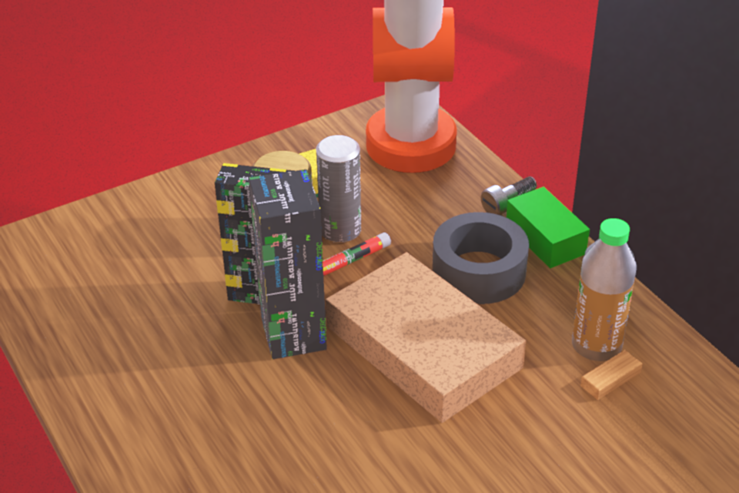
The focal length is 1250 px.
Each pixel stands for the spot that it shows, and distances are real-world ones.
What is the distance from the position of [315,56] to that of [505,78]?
1.581 feet

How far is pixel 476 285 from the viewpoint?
146.7 cm

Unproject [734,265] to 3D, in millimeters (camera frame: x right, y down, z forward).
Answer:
(557, 29, 1901)

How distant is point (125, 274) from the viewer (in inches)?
60.32

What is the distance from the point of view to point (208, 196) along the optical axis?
5.409 feet

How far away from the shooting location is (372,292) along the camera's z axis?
143.8 cm

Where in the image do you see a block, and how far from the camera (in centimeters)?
(611, 374), 137.5 centimeters

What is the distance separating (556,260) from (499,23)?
1.82 m

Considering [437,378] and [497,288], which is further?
[497,288]

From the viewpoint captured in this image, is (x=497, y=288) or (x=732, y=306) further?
(x=732, y=306)

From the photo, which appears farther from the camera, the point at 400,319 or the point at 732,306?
the point at 732,306

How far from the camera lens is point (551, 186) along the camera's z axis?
2.73 metres

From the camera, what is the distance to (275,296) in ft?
4.46

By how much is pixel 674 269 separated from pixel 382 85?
1.18 m

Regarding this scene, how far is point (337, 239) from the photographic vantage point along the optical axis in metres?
1.57

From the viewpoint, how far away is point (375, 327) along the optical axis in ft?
4.57

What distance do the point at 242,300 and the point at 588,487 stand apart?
470 millimetres

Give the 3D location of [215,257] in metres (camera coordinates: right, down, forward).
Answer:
(-0.193, 0.014, 1.555)
